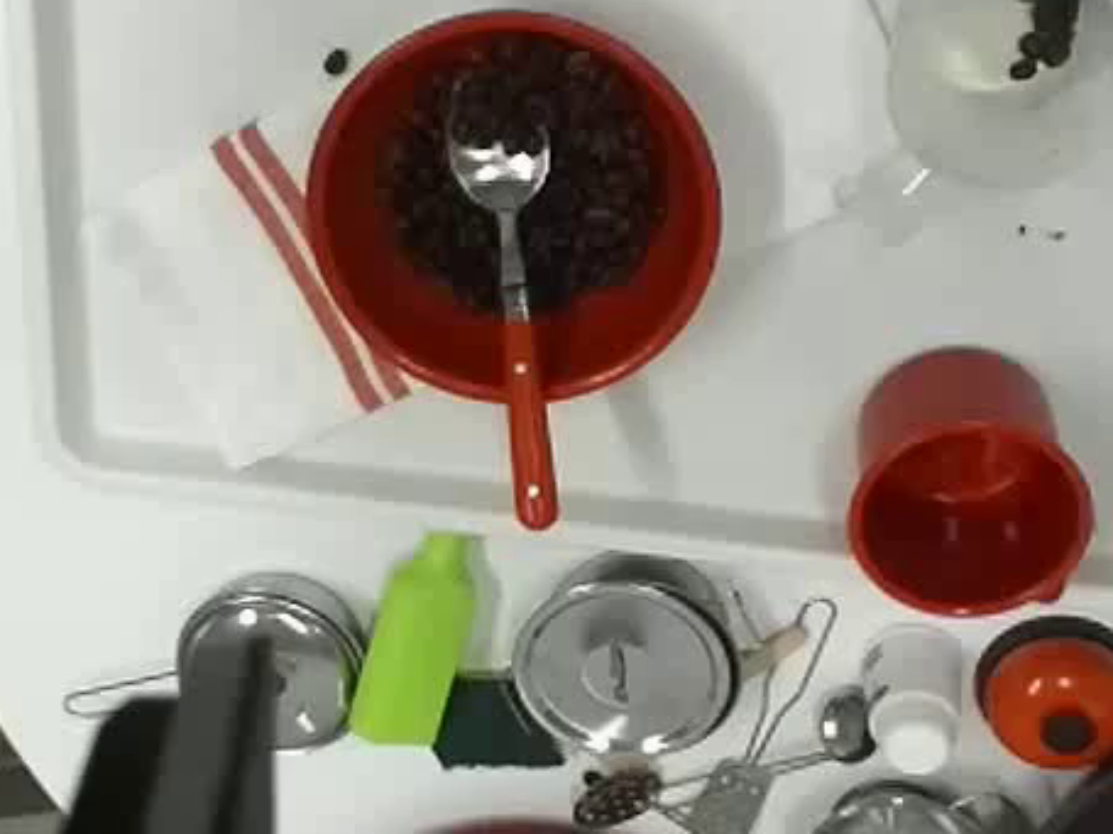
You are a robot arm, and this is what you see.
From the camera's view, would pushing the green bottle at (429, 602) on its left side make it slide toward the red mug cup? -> yes
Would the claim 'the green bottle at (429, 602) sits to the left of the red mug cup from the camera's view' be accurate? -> yes
